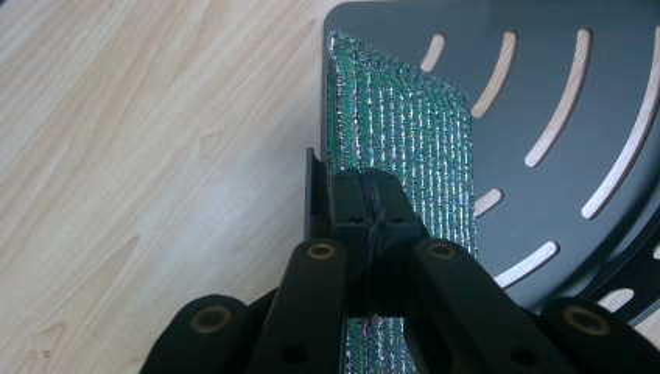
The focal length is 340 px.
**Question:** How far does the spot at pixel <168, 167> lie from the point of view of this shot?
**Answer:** Its depth is about 21.3 centimetres.

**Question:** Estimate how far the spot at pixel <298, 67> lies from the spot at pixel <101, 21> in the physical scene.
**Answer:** Around 14.4 centimetres, point to point.

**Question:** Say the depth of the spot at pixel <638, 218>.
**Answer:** The depth is 17.9 centimetres.

